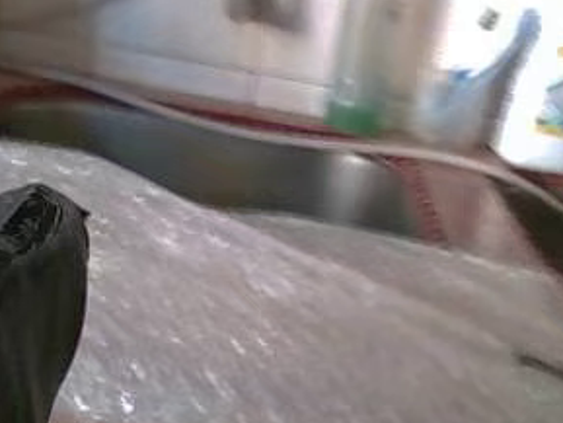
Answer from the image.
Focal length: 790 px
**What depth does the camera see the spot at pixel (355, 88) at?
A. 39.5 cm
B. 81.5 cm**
B

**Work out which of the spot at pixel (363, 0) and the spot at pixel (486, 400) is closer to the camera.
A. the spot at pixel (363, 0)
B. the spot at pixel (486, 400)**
B

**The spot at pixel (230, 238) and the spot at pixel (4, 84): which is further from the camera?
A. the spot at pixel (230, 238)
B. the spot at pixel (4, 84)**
B

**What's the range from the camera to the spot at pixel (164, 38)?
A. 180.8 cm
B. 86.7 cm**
B

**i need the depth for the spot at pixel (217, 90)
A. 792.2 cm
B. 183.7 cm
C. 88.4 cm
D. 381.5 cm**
C

